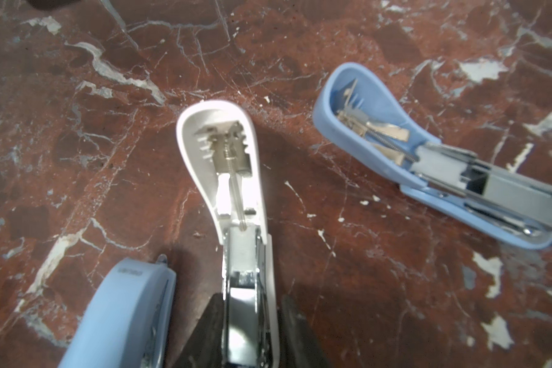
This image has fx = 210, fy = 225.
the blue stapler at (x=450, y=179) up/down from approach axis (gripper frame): Up by 0.050 m.
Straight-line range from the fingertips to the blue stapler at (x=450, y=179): 0.102 m.
